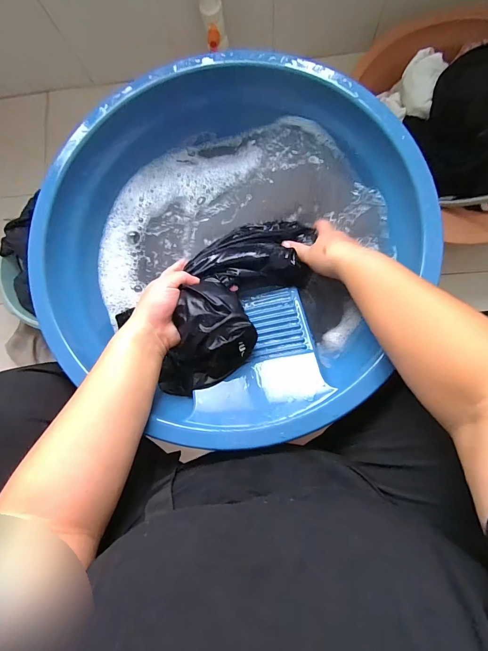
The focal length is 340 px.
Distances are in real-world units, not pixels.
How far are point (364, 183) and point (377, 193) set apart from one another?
2.3 cm

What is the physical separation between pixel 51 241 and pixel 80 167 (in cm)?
10.7

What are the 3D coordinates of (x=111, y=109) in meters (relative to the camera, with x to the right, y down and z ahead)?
(-0.173, -0.282, 0.438)

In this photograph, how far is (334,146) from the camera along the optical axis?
464 millimetres

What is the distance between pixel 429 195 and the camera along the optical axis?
38.3cm

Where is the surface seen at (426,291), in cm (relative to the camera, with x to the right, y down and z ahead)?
(16.7, -3.1, 30.6)

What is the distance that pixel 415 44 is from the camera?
27.78 inches

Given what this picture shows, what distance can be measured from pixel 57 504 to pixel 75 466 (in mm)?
31

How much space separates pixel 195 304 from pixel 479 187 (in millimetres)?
605

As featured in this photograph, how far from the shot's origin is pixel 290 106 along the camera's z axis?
1.605 ft

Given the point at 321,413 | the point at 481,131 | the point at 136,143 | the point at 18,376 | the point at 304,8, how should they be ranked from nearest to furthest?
1. the point at 321,413
2. the point at 18,376
3. the point at 136,143
4. the point at 481,131
5. the point at 304,8

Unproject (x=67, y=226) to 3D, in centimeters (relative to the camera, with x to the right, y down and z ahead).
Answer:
(-24.0, -13.4, 45.5)

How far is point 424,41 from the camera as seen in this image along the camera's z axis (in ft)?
2.292

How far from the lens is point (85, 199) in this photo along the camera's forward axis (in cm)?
46.6

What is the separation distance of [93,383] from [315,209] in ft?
1.222

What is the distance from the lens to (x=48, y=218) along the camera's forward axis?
0.432 metres

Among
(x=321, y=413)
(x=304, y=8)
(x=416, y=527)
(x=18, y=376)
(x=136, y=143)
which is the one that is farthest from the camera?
(x=304, y=8)

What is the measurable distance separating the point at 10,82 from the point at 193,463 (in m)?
1.325

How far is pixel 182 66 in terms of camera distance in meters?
0.440

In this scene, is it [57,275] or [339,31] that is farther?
[339,31]

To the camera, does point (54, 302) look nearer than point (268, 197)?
Yes

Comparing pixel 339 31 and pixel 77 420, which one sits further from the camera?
pixel 339 31

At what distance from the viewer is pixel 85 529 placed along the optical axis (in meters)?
0.286
